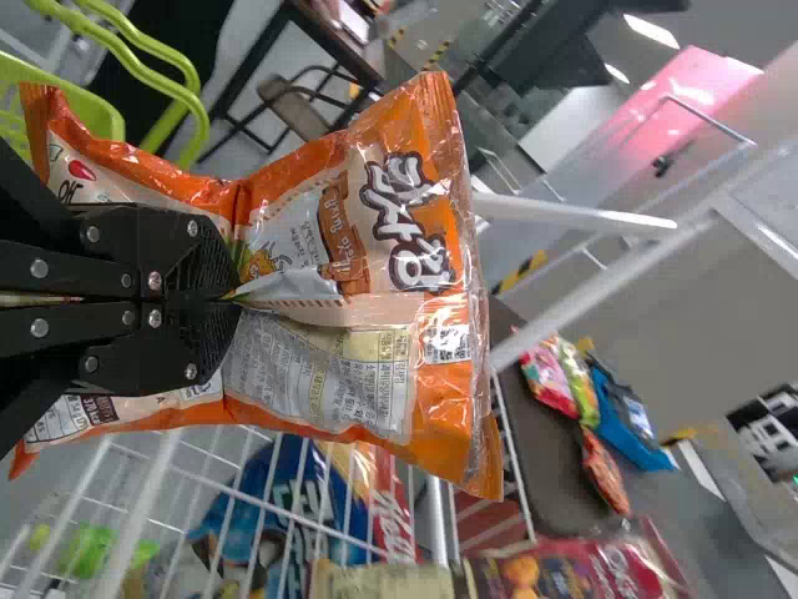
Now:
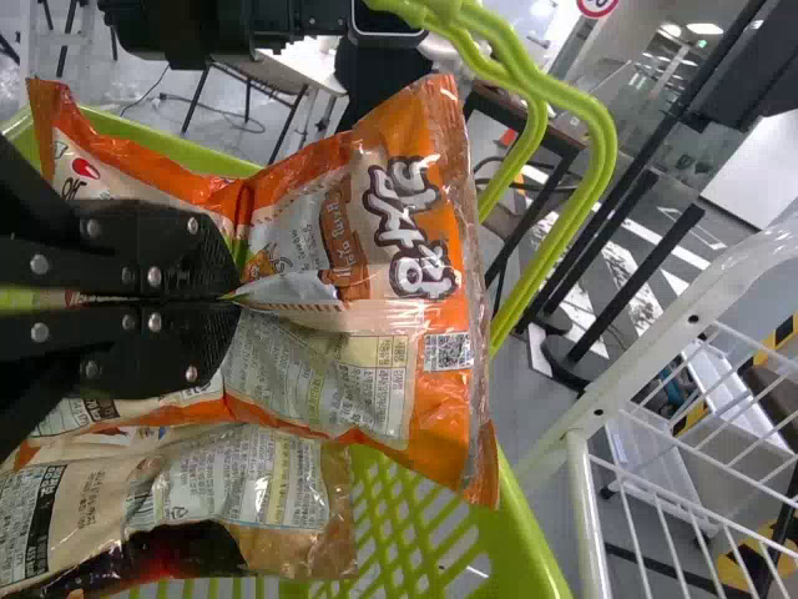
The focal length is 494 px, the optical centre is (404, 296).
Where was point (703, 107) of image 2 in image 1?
[499, 68]
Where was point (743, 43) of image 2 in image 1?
[536, 18]
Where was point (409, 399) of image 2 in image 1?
moved
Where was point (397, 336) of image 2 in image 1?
moved
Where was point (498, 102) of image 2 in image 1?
[310, 16]
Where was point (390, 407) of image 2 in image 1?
moved
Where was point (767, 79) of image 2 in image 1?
[546, 56]
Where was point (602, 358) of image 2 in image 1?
hidden
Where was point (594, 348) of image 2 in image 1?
hidden
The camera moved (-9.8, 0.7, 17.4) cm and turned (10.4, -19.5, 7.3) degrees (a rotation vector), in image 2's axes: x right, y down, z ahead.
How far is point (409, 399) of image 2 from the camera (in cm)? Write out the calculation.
Same point in image 1: it moved, so can't triangulate
Estimated depth: about 14.4 cm
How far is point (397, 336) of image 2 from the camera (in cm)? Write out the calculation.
Same point in image 1: it moved, so can't triangulate
Estimated depth: about 14.5 cm
